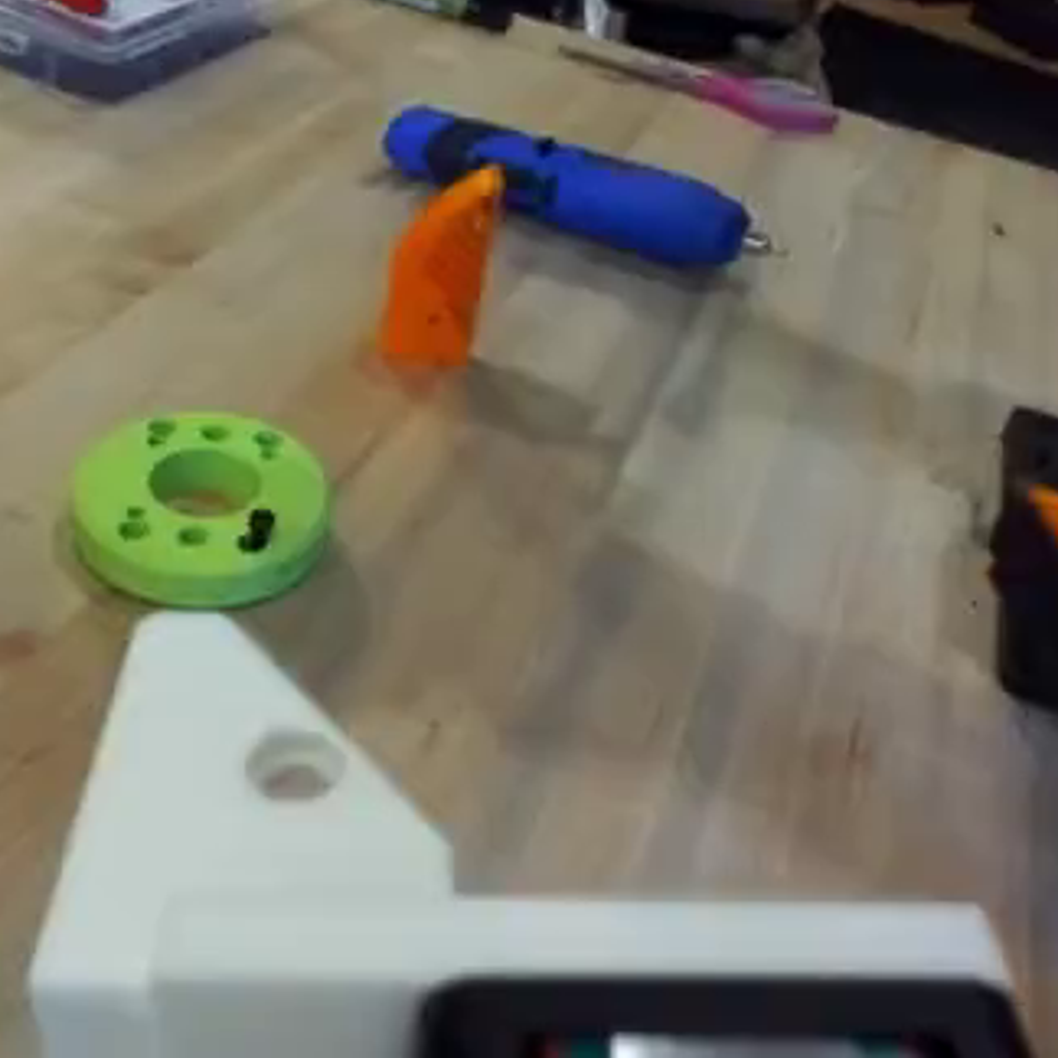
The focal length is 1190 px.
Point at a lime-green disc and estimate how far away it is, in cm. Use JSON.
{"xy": [204, 488], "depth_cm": 43.1}
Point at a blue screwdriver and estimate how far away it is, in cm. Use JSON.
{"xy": [644, 210], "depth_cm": 62.2}
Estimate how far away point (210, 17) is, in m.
0.751
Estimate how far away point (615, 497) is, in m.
0.475
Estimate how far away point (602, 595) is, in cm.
42.9
